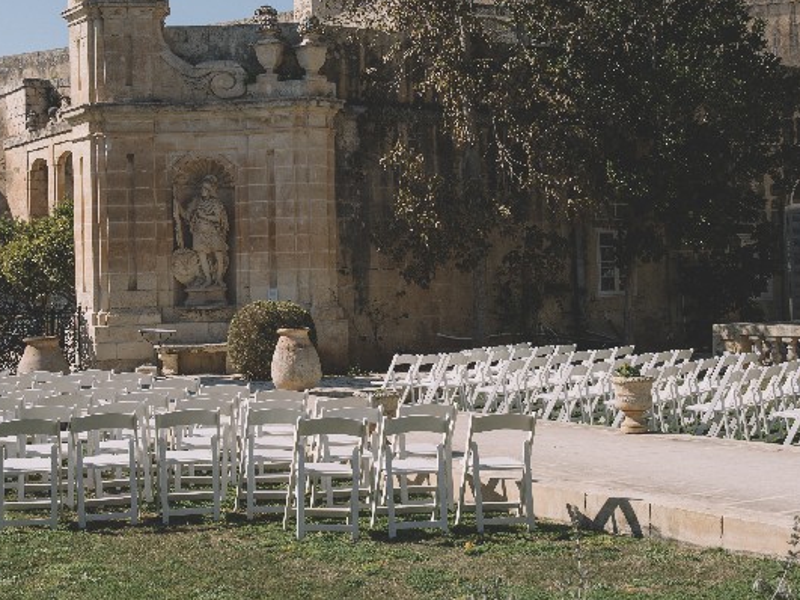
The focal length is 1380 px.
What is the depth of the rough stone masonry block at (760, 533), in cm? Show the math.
Opposite edges: (721, 532), (789, 539)
Actual size ≈ 35.6 cm
Size in the image = √((789 − 721)² + (539 − 532)²) = 68 px
Depth = focal length × actual size ÷ size in the image = 1380 × 35.6 ÷ 68 = 722.5 cm
